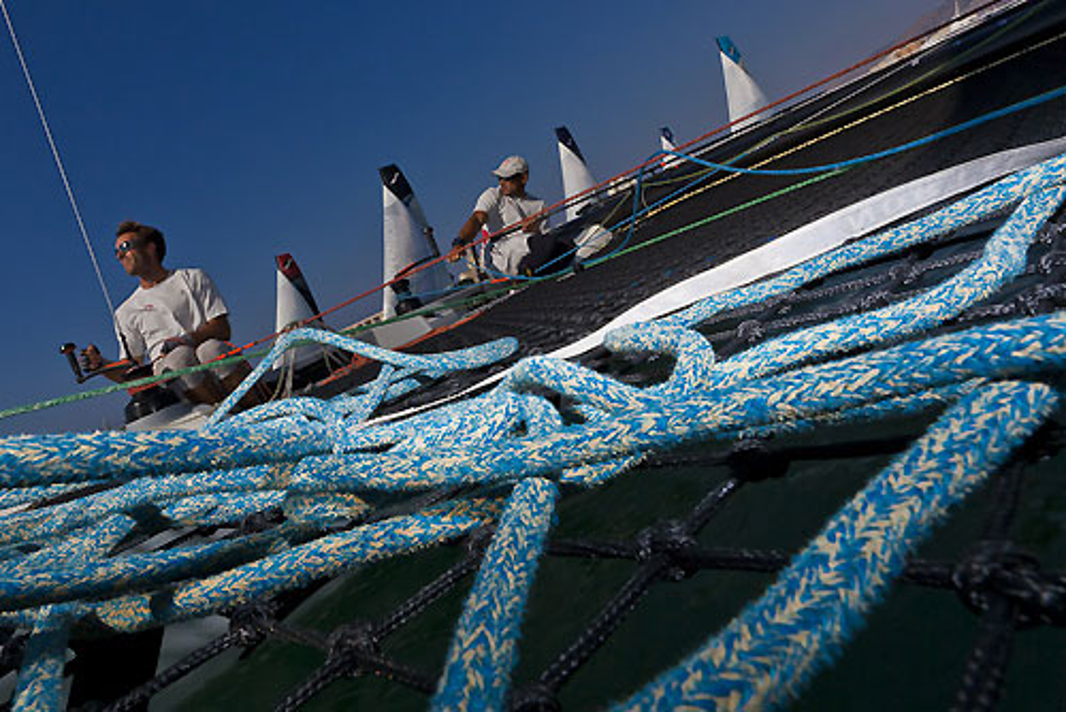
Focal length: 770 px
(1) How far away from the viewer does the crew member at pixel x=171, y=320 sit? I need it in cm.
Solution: 407cm
